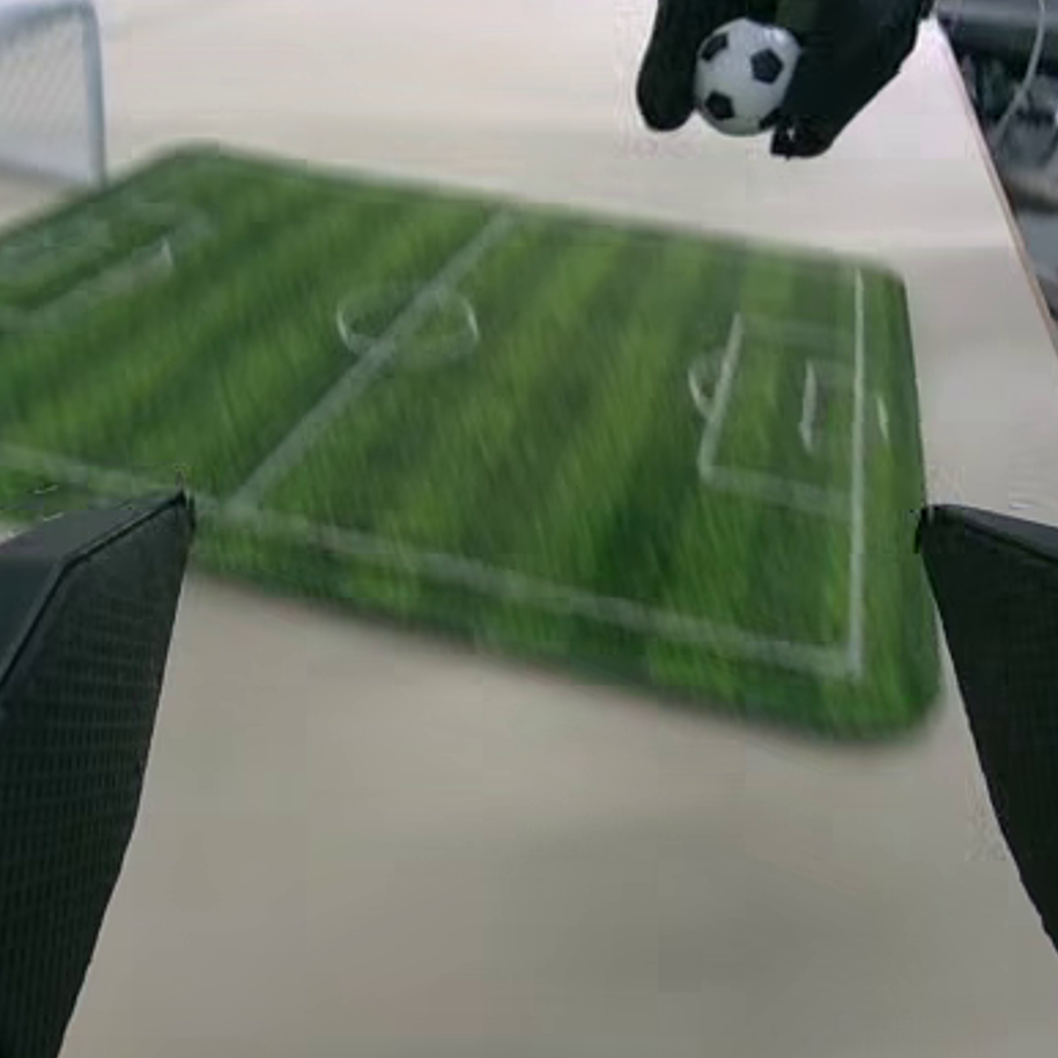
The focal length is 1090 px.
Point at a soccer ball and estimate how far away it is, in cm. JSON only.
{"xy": [746, 61], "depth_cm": 25.0}
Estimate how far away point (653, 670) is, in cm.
16.4
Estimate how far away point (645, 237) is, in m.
0.323
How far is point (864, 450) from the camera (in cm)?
22.6
